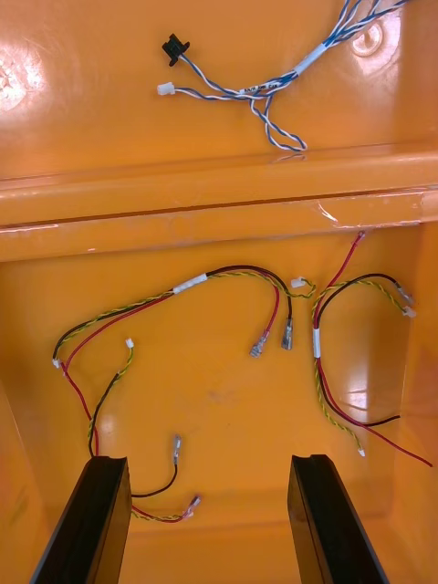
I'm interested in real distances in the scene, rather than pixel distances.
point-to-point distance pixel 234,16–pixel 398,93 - 10.2 cm
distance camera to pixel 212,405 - 27.3 cm
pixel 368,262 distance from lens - 23.8 cm
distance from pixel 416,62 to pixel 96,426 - 31.9 cm
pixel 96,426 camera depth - 27.8 cm
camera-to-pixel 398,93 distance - 20.4 cm
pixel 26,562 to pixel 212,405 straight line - 19.4 cm
